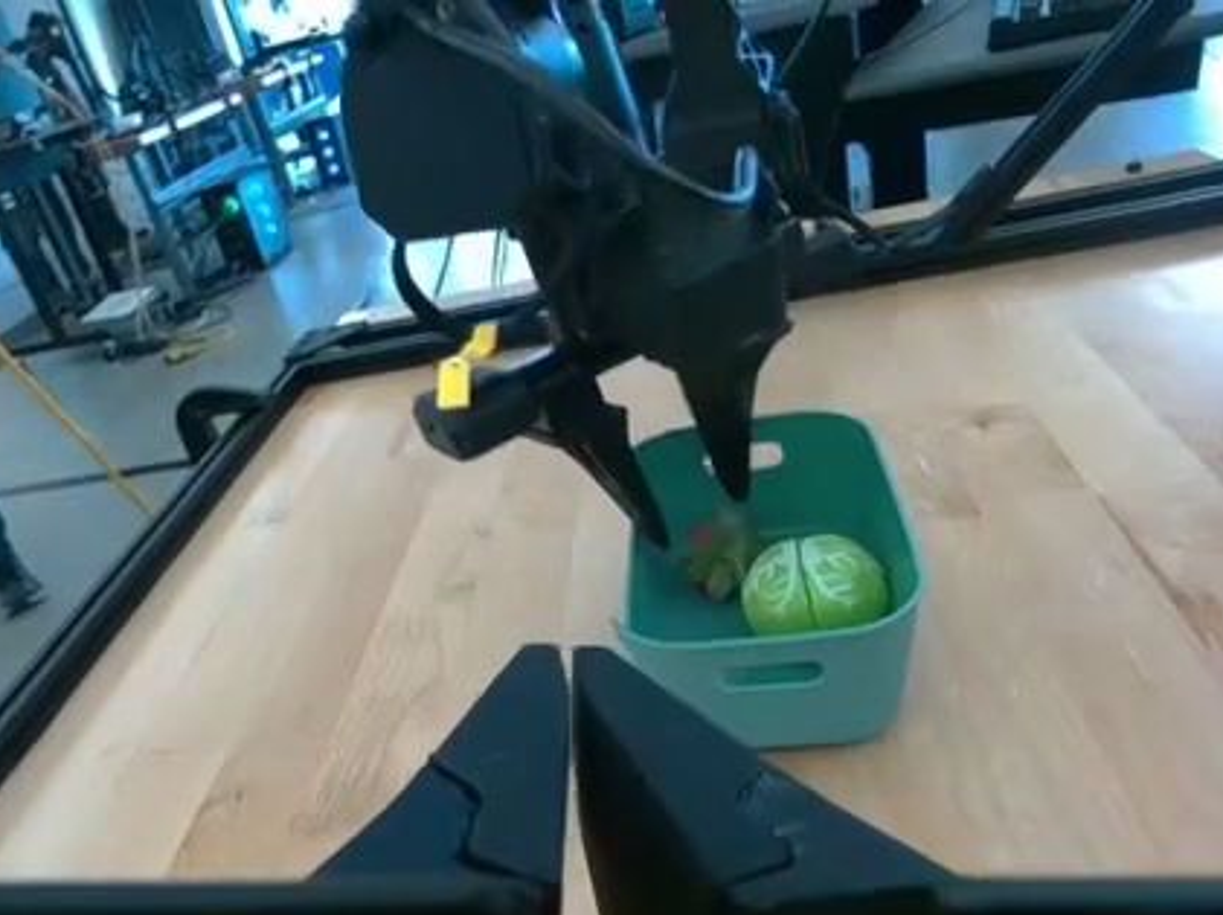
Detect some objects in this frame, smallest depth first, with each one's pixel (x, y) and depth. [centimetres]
- green plastic bin: [811, 472], 41.3 cm
- black computer tower: [248, 216], 460.3 cm

